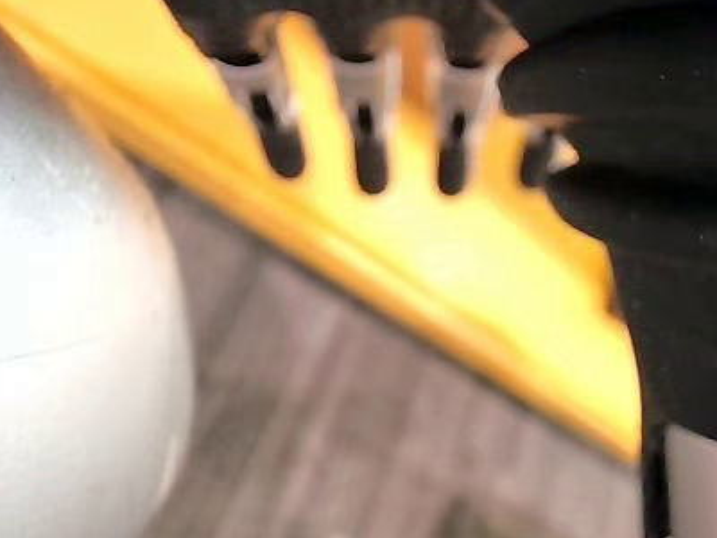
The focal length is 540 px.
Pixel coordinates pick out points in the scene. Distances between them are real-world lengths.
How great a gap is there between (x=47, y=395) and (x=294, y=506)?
1.743 feet

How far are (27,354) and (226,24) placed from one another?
0.07 m

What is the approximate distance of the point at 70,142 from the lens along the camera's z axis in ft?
0.33

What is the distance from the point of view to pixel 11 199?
0.08m

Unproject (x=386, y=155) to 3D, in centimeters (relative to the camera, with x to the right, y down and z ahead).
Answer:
(0.8, -3.3, 16.2)

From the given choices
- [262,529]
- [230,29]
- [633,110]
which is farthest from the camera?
[262,529]

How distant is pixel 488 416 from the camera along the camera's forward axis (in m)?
0.69

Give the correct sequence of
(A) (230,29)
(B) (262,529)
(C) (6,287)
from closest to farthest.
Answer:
1. (C) (6,287)
2. (A) (230,29)
3. (B) (262,529)

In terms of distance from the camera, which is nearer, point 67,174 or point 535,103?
point 535,103

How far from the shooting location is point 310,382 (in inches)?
23.25

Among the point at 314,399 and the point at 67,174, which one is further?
the point at 314,399

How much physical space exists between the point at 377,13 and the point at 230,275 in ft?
1.65

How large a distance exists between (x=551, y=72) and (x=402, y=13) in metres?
0.04

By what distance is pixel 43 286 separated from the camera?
0.08 metres

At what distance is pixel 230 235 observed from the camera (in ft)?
1.92

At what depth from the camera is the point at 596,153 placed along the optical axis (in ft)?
0.22

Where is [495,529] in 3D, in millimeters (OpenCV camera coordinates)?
(171, 326, 656)

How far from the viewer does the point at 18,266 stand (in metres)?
0.08

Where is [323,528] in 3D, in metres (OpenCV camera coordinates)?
(-0.037, 0.274, 0.564)

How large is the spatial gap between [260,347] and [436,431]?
240 mm

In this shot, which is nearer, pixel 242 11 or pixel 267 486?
pixel 242 11

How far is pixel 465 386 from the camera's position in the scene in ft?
2.23
